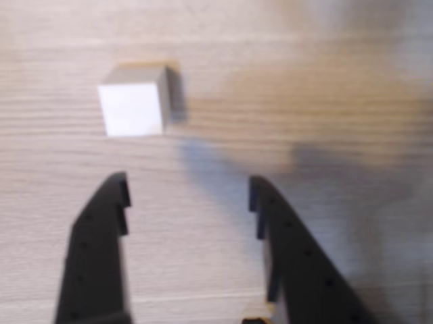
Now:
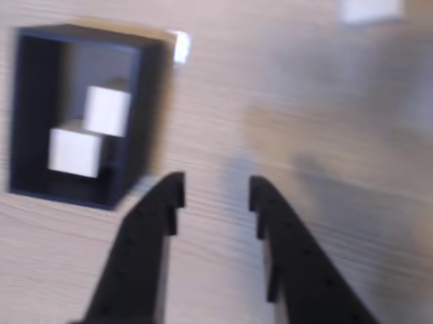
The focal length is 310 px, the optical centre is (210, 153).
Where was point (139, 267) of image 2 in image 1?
on the gripper
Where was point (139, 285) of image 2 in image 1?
on the gripper
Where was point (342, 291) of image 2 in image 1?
on the gripper
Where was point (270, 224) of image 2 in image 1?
on the gripper
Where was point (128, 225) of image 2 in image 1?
on the gripper
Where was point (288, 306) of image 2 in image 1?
on the gripper
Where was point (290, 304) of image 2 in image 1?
on the gripper
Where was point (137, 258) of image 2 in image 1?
on the gripper
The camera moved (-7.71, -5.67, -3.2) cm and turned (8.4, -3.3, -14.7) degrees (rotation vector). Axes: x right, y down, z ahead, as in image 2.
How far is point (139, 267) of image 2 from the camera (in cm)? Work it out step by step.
In image 1: it moves with the camera, so can't triangulate
Estimated depth ≈ 7.9 cm
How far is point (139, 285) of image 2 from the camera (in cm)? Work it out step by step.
In image 1: it moves with the camera, so can't triangulate
Estimated depth ≈ 7.3 cm
